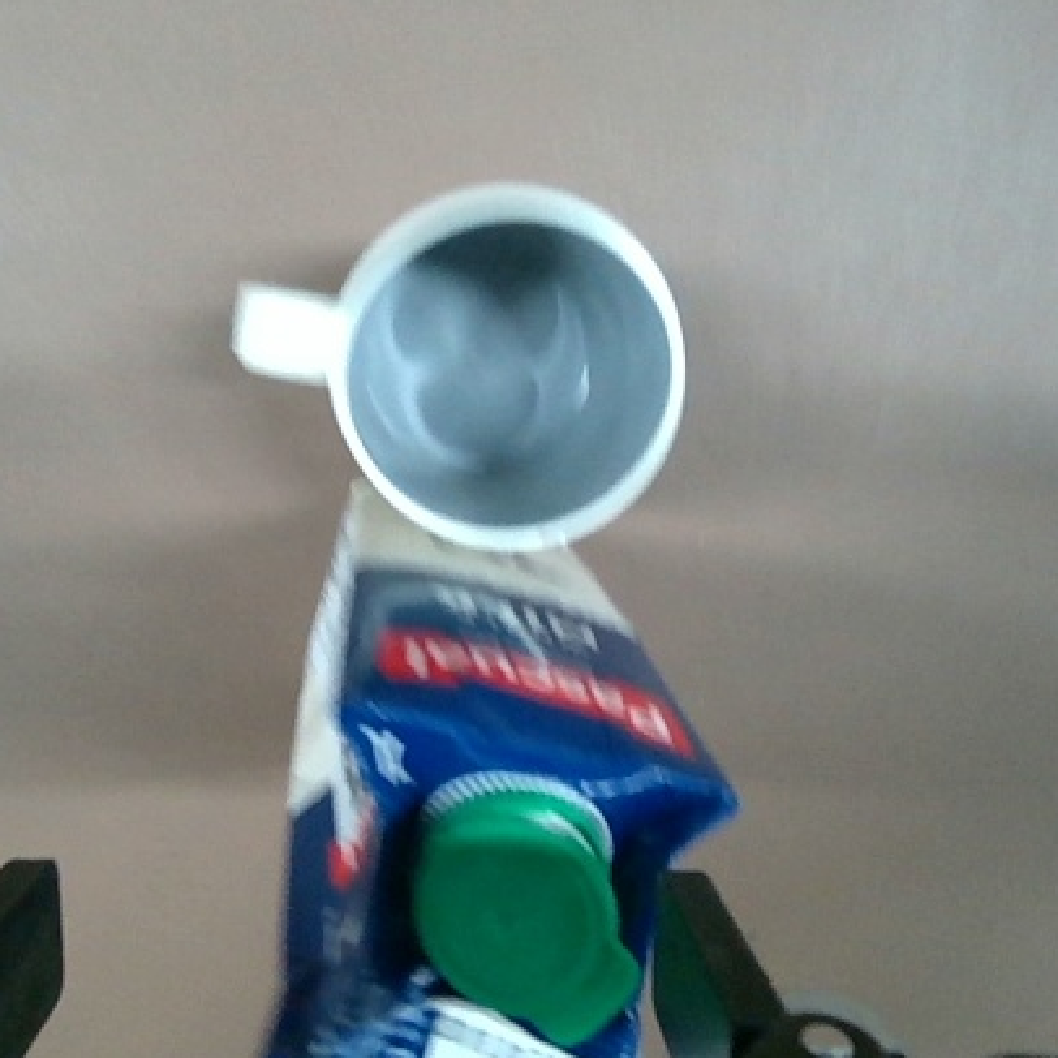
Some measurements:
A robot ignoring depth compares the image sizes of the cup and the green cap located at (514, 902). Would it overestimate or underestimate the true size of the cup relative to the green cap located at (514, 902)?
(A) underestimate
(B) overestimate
A
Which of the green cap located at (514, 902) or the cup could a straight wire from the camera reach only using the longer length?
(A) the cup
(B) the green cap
A
